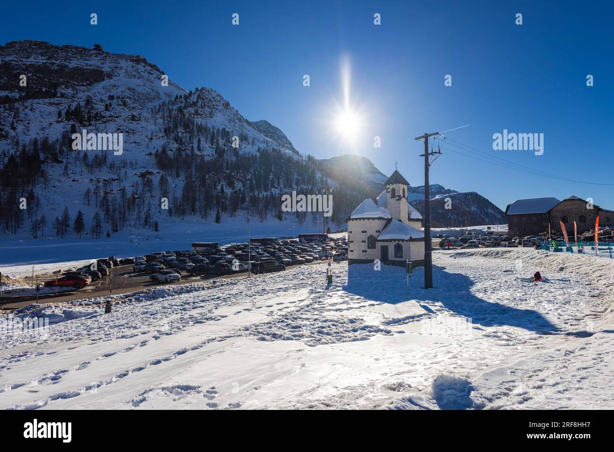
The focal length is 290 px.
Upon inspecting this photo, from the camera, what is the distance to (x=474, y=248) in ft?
164

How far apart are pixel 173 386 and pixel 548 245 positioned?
45.7 meters

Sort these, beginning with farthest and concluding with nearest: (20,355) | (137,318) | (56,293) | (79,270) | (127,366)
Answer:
(79,270) → (56,293) → (137,318) → (20,355) → (127,366)

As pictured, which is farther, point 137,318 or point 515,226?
point 515,226

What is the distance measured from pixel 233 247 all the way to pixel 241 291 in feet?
132

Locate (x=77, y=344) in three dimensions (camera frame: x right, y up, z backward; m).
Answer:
(-8.41, -4.35, -10.51)

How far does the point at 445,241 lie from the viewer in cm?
5884

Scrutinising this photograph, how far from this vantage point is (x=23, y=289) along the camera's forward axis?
83.5ft

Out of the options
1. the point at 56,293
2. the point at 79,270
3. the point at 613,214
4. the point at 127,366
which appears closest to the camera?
the point at 127,366

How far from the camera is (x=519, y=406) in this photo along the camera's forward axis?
14.5 ft

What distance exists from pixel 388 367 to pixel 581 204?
6727cm

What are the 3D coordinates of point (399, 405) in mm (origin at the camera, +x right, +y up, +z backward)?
(1424, -2764, -4426)

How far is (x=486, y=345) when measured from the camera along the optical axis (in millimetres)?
8117

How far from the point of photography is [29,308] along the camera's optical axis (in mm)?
17984

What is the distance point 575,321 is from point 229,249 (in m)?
51.0

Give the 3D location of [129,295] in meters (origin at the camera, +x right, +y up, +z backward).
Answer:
(-13.93, -5.44, -22.55)

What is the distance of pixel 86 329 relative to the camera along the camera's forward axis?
522 inches

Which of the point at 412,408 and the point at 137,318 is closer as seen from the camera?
the point at 412,408

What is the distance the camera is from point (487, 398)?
4.82 metres

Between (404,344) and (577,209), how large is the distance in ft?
213

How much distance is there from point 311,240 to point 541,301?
61.9 metres

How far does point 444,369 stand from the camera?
20.5ft

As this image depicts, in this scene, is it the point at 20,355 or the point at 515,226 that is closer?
the point at 20,355
